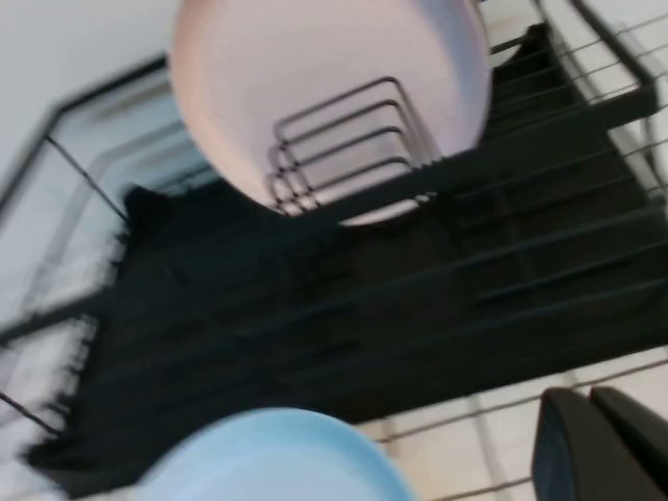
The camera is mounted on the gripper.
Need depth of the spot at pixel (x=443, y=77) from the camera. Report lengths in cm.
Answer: Looks like 42 centimeters.
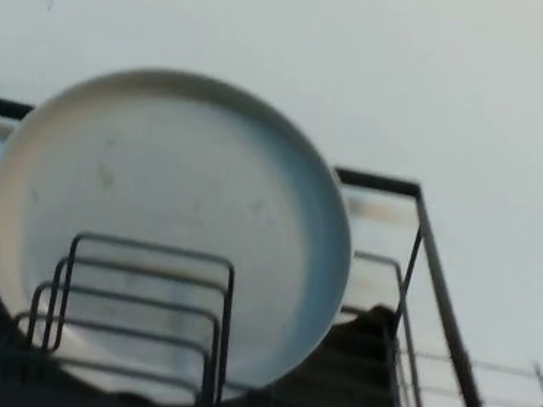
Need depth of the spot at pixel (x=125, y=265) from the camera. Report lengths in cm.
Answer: Looks like 50 centimeters.
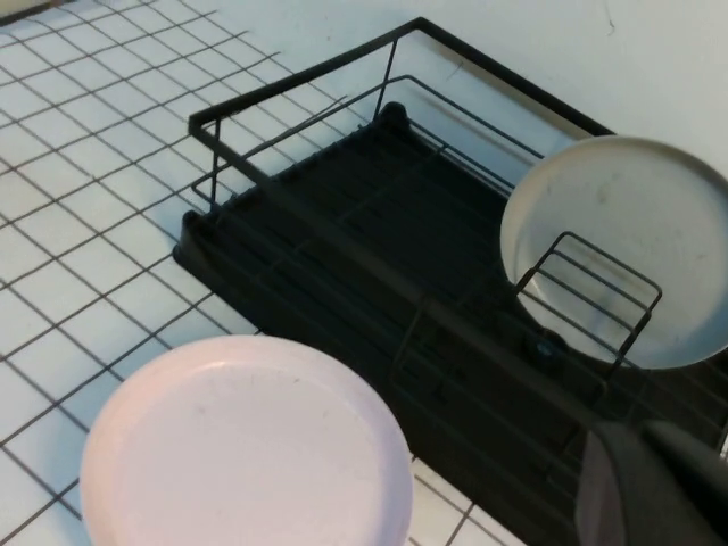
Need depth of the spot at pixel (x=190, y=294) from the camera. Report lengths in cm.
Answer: Looks like 55 centimeters.
